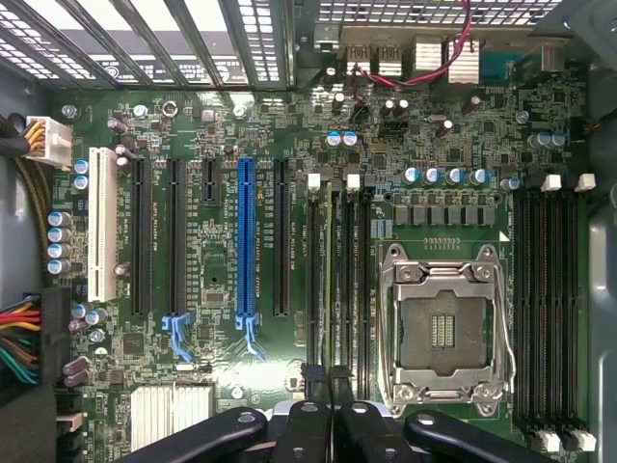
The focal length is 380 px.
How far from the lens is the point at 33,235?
214 mm

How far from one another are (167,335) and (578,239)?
0.835ft

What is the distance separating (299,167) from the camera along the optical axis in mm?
225

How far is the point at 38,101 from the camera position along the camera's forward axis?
0.710 ft

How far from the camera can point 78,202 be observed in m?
0.22

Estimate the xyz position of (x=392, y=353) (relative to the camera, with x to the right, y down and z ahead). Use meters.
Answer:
(0.050, 0.069, 0.223)

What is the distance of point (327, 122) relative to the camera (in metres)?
0.23

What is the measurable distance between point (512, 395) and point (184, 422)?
7.65 inches

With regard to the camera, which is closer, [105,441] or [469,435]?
[469,435]

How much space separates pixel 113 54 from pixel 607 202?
0.924 ft

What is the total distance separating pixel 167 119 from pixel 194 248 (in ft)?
0.26

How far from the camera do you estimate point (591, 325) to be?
8.98 inches

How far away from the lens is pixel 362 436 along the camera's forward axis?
0.09 m

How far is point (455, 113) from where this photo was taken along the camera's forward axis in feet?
0.75

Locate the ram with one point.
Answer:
[328, 270]

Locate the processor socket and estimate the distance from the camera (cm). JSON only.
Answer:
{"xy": [445, 328], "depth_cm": 22.4}

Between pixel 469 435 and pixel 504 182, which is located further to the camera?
pixel 504 182

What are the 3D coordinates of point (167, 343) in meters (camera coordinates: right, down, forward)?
(-0.083, 0.064, 0.222)
